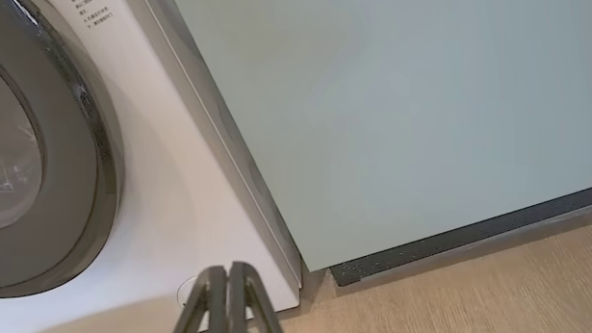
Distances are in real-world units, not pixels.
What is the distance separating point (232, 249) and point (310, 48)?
29.1 centimetres

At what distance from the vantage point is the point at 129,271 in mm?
653

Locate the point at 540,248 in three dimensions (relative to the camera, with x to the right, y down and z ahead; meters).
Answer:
(0.332, 0.115, 0.689)

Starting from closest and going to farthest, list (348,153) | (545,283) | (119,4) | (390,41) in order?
(119,4) → (390,41) → (348,153) → (545,283)

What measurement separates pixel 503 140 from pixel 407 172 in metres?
0.111

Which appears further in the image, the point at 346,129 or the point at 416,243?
the point at 416,243

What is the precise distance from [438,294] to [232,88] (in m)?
0.410

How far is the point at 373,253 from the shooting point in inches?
26.66

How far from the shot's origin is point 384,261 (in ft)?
2.248

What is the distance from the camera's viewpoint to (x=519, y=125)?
22.60 inches

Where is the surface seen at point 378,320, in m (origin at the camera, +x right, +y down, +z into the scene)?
(0.116, 0.218, 0.674)

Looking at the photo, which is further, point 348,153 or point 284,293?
point 284,293

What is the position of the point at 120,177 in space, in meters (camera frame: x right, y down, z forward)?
(-0.208, 0.013, 0.541)

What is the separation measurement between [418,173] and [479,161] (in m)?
0.071

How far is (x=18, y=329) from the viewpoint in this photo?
2.356 ft

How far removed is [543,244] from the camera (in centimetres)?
69.3

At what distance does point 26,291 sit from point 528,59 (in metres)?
0.682

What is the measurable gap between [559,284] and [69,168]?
618 millimetres

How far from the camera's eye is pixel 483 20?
50.3 cm

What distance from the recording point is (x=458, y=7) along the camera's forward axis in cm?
49.3

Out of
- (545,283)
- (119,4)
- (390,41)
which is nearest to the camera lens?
(119,4)

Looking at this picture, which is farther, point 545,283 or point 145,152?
point 545,283

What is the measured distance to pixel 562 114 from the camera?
1.873 ft
